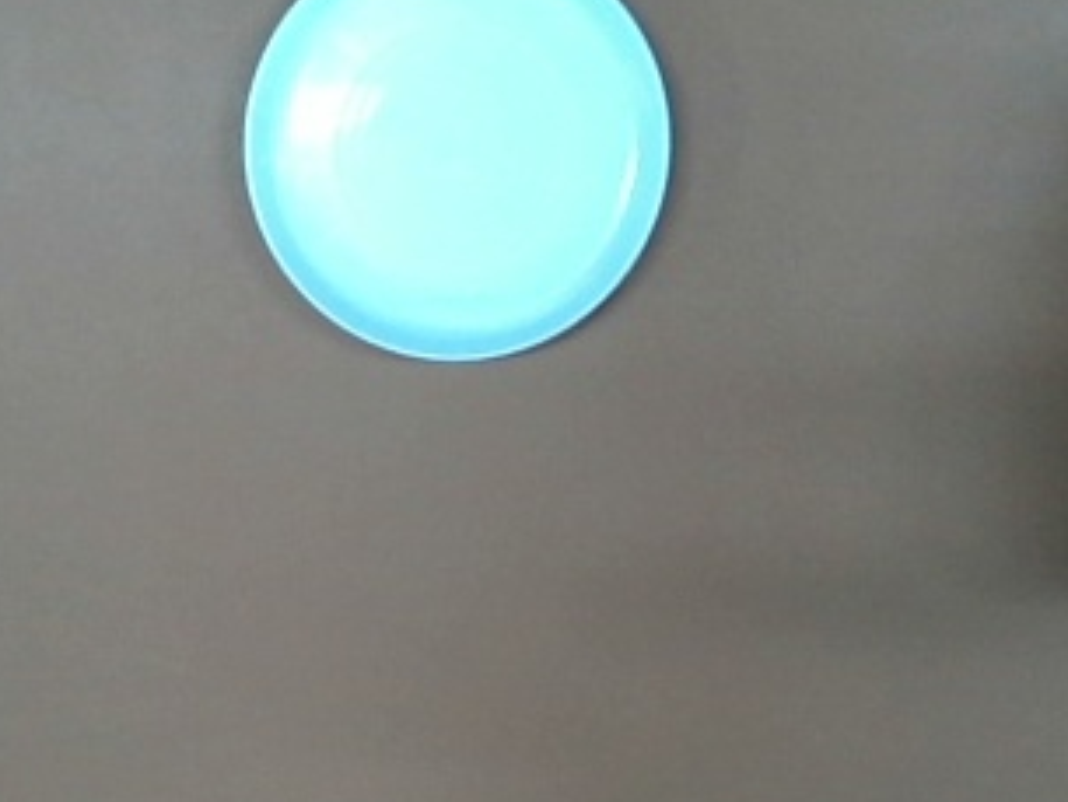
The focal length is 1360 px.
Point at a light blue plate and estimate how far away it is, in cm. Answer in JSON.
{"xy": [460, 124], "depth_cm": 60.1}
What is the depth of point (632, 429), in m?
0.628
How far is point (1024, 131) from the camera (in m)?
0.594
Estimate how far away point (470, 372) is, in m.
0.627
